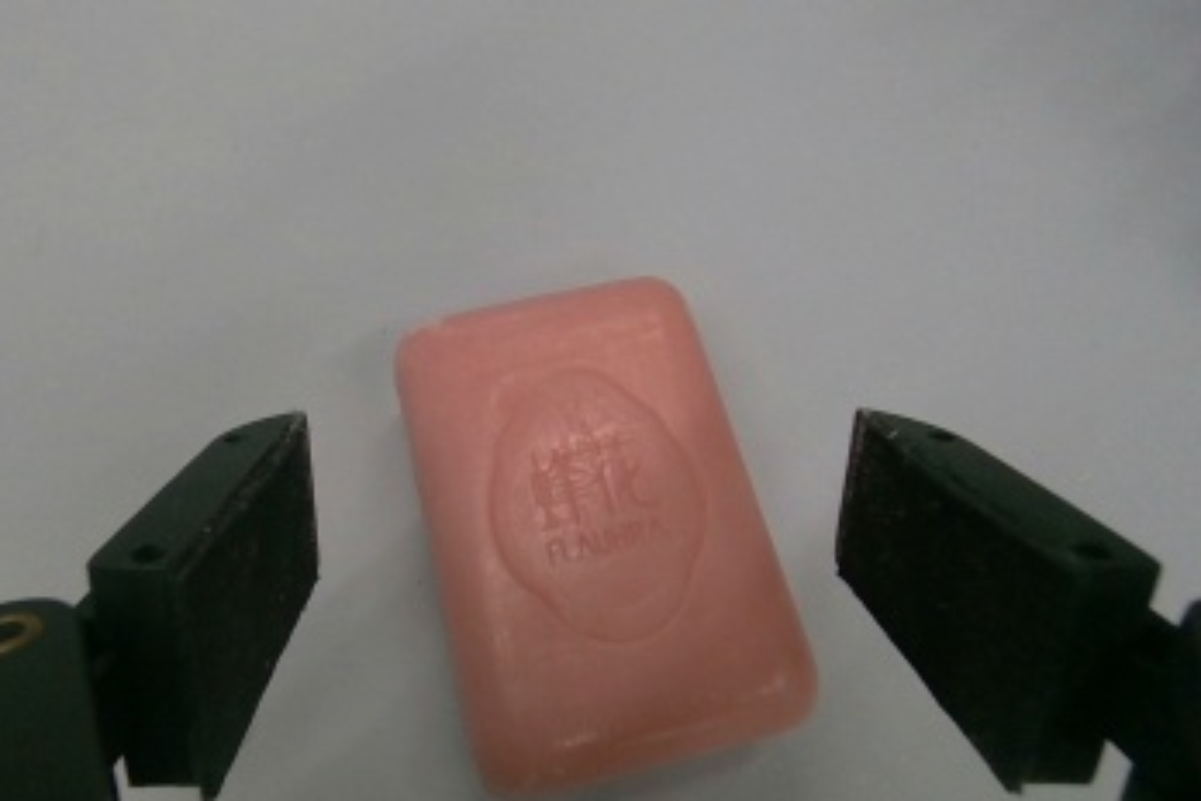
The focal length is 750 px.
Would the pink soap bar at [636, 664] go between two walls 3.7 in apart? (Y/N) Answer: Y
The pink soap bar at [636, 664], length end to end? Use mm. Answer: 76 mm
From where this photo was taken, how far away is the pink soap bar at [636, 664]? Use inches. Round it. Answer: 4 in
